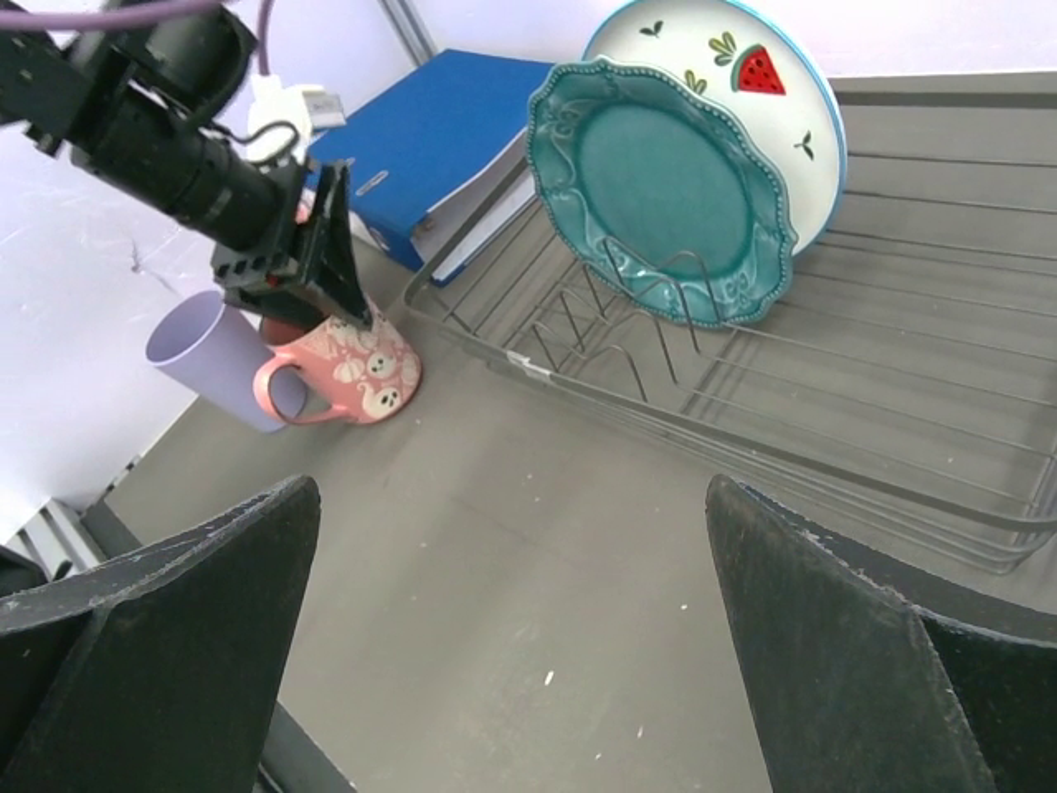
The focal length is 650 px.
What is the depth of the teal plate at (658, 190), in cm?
41.4
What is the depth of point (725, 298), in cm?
44.4
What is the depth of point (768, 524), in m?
0.113
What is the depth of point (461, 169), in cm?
63.9
